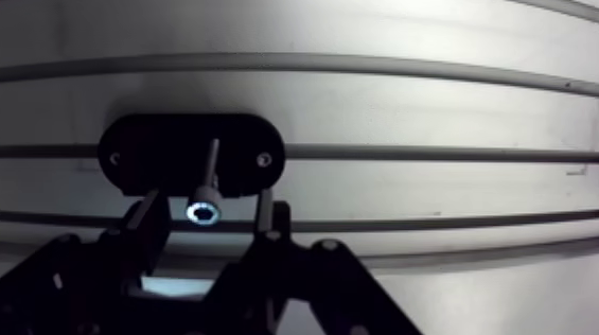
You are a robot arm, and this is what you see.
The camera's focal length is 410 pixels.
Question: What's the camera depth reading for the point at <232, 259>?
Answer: Approximately 25.2 centimetres.

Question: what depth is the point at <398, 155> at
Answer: Approximately 23.4 centimetres.

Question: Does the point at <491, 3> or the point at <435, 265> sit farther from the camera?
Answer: The point at <435, 265>.

